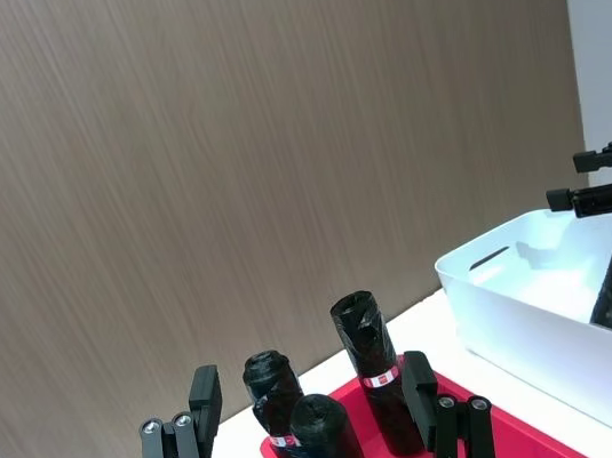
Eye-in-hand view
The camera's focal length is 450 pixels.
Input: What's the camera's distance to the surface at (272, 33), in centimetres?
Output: It's roughly 53.6 cm from the lens.
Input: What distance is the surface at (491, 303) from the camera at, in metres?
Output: About 0.462 m from the camera.
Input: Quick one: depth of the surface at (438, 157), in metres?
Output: The depth is 0.679 m.
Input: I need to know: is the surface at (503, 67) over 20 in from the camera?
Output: yes
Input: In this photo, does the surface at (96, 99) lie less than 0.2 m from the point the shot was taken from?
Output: no
